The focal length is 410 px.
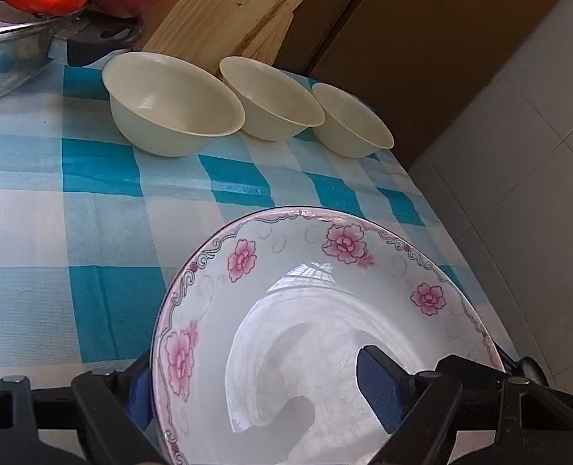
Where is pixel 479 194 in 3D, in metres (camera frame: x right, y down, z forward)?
(0.370, -0.075, 0.722)

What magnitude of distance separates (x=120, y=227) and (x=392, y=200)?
12.49 inches

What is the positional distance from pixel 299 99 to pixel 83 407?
394 millimetres

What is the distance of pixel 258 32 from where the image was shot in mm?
399

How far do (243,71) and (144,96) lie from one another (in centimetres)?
12.7

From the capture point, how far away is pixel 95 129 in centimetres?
27.6

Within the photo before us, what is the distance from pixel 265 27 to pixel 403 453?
1.394 ft

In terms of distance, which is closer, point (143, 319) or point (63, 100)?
point (143, 319)

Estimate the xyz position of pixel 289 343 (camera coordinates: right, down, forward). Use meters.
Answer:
(0.002, 0.049, 0.177)

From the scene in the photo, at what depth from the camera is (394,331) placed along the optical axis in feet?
0.646

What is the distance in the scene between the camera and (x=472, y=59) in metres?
0.632

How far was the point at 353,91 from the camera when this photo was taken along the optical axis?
24.35 inches

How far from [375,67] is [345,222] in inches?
18.98

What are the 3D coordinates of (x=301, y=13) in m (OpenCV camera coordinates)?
(0.022, -0.286, 0.480)

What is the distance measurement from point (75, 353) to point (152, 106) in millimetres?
216

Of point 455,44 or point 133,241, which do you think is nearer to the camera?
point 133,241

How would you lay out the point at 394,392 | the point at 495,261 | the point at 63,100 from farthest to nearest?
the point at 495,261
the point at 63,100
the point at 394,392

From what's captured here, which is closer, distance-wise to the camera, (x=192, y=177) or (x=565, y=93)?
(x=192, y=177)

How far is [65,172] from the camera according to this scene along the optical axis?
0.234m

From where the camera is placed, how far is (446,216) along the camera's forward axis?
2.561 ft

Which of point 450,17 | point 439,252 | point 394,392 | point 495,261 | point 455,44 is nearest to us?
point 394,392

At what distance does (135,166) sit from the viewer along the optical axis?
272 mm

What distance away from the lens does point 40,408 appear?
7.6 cm
